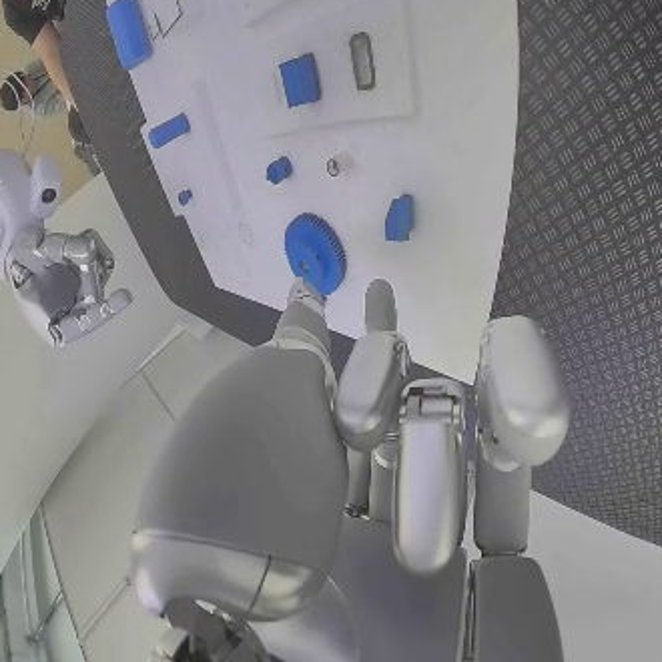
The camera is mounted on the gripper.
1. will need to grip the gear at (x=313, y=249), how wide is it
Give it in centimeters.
Looks like 5.9 cm.
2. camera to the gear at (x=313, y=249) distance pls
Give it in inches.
About 8.4 in from the camera.
